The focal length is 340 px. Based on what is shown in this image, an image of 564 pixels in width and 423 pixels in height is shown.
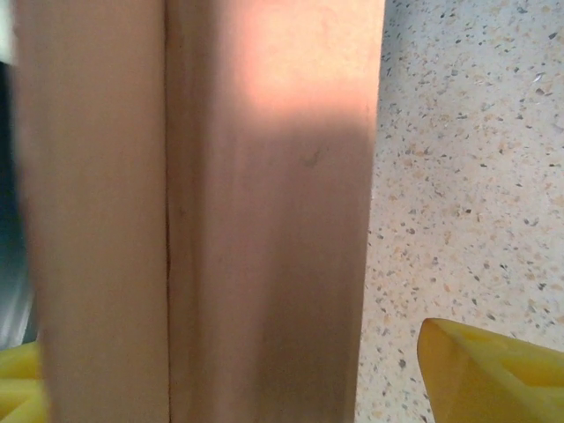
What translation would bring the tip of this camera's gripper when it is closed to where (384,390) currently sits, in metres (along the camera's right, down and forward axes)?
(0.047, 0.051, 0.068)

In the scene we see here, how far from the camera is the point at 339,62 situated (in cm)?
6.4

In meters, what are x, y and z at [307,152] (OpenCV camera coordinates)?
(0.005, -0.011, 0.065)

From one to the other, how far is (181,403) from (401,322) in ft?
0.415

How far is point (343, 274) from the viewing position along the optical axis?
0.069 metres

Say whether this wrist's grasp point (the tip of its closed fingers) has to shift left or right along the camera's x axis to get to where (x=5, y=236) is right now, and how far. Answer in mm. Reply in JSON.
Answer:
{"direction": "left", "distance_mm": 392}

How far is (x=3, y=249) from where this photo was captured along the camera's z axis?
18.82 inches

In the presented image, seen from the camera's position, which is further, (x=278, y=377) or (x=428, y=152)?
(x=428, y=152)

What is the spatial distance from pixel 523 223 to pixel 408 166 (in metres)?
0.059

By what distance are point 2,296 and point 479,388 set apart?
0.604 meters

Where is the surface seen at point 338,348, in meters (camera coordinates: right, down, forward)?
(0.012, 0.028, 0.070)

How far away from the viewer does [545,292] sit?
131 millimetres

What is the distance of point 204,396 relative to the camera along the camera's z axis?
0.064 m

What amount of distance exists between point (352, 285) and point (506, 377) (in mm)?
31

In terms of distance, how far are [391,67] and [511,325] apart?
147 millimetres

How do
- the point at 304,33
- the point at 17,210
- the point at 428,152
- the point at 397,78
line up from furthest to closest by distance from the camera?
1. the point at 17,210
2. the point at 397,78
3. the point at 428,152
4. the point at 304,33

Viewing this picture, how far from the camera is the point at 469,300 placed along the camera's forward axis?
14.7cm

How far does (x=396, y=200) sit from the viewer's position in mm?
179

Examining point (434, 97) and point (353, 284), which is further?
point (434, 97)

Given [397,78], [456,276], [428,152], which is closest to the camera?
[456,276]

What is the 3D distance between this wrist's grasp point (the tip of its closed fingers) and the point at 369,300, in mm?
95

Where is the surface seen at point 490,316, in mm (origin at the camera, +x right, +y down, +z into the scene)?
(86, 44, 140)

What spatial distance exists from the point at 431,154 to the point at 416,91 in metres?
0.039

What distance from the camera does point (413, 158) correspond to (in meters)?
0.178

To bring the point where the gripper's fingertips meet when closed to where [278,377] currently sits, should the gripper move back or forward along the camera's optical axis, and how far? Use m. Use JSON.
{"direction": "back", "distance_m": 0.025}

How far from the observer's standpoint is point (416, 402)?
151mm

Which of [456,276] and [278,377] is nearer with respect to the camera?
[278,377]
